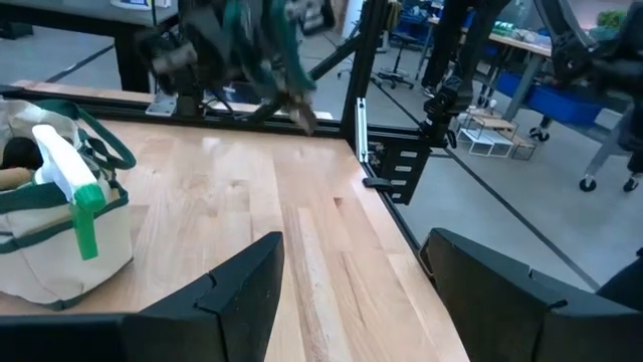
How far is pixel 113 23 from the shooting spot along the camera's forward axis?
84.8cm

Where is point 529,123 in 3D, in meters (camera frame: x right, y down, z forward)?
(2.491, -0.740, 3.904)

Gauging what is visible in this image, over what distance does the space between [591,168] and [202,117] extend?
364.5 centimetres

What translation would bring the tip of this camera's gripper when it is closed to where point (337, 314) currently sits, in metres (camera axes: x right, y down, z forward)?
(0.004, 0.123, 0.246)

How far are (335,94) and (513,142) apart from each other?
202.8 centimetres

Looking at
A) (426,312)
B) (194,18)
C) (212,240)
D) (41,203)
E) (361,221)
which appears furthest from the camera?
(361,221)

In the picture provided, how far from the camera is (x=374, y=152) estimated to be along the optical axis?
2.667 ft

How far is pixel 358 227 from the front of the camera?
1.621 feet

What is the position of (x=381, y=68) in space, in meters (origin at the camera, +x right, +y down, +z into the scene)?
(0.861, -1.741, 4.897)

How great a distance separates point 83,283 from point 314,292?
226 millimetres

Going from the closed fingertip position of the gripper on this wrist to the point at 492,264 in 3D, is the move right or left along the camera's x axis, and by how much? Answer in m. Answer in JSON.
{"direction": "right", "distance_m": 0.030}

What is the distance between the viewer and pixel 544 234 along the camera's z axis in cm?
221.3

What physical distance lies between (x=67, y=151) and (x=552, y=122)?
4.884 meters

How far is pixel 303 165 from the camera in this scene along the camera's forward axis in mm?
632

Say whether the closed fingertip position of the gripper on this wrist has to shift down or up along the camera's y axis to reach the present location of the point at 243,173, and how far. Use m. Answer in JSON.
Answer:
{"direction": "up", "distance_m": 0.038}

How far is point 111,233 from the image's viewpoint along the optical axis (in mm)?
285

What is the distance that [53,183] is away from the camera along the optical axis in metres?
0.231

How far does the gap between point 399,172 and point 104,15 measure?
0.871 m

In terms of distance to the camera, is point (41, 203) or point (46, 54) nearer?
point (41, 203)

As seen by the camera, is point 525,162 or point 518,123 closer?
point 525,162

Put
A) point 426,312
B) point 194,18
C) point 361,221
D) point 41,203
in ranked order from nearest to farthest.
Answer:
point 41,203
point 194,18
point 426,312
point 361,221

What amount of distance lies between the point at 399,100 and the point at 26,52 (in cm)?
410.1

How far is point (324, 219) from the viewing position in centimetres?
49.6

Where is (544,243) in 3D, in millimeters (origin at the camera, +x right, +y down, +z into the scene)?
(1446, 391, 2119)

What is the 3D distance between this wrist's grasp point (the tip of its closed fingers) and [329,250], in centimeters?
33.9

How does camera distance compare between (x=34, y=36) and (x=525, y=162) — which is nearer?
(x=525, y=162)

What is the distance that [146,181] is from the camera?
19.59 inches
